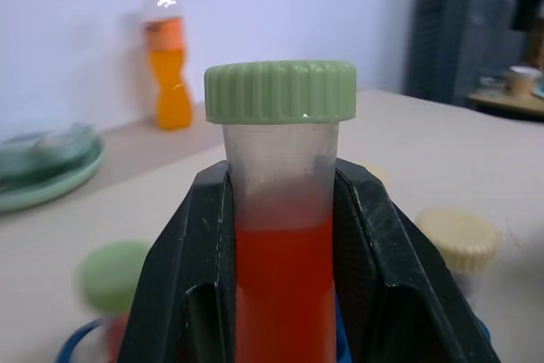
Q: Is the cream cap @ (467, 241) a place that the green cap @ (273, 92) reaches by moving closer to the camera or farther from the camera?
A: farther
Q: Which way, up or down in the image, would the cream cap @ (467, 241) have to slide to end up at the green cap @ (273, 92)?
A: up
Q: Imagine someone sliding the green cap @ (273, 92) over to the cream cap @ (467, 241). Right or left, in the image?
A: right
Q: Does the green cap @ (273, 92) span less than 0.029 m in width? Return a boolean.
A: True
